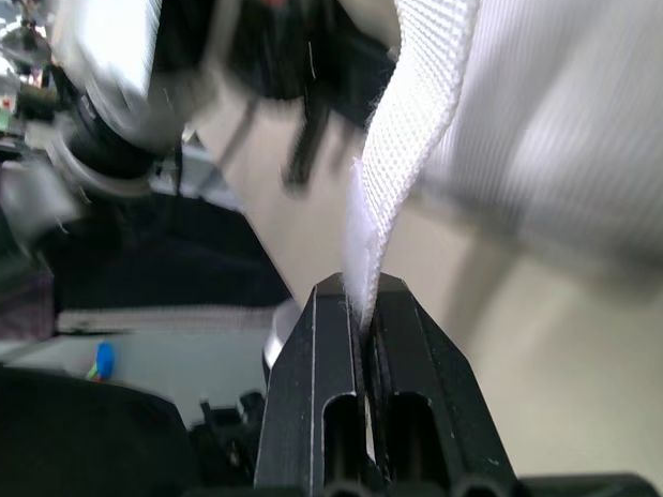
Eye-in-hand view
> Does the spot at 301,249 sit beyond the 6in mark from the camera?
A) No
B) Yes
B) Yes
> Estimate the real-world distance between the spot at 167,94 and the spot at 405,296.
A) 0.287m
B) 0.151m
B) 0.151m
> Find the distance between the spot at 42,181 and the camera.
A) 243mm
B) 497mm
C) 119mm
A) 243mm
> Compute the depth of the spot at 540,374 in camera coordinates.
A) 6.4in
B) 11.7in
A) 6.4in
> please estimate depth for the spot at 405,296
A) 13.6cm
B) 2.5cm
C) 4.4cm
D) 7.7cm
D) 7.7cm
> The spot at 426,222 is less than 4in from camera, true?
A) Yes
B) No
B) No
